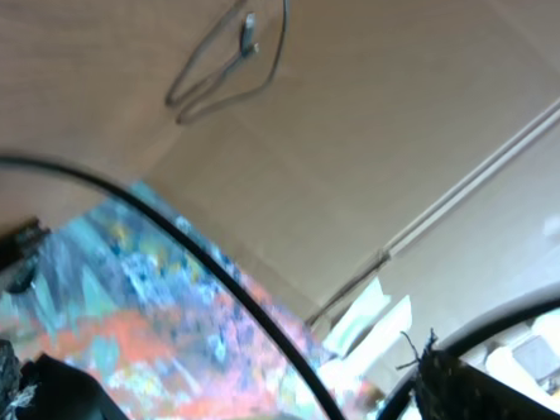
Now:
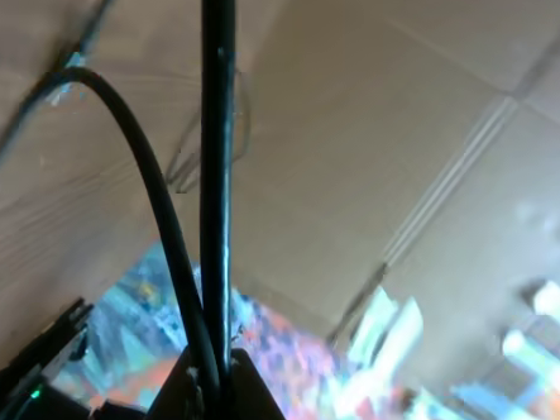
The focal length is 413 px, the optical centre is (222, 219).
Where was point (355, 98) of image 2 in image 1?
[401, 58]
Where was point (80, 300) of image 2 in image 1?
[34, 220]
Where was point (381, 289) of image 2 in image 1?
[376, 279]
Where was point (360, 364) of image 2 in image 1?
[335, 354]
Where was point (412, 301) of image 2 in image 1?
[406, 298]
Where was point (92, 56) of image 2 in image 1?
out of view
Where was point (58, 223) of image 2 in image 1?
[4, 83]
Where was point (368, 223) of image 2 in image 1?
[380, 204]
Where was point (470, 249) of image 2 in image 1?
[482, 255]
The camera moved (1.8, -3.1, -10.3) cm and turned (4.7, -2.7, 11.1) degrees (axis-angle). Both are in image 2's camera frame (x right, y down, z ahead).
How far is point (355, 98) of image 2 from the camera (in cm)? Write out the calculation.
In image 1: (401, 58)
Lens distortion: small
Without the rotation = (401, 58) rotated by (-4.7, 2.7, -11.1) degrees = (387, 60)
Shift in y = 60 - 98 = -38 px
Pixels from centre = 60 - 219 = -159 px
Depth = (focal length * move down - pixels from centre * move ahead) / shift = (413 * (-3.1) - (-159) * (-10.3)) / (-38) = (-1280.3 - 1637.7) / (-38) = -2918 / (-38) = 76.8 cm
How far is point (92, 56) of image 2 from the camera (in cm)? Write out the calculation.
In image 1: out of view, so can't triangulate
Depth: about 22.3 cm
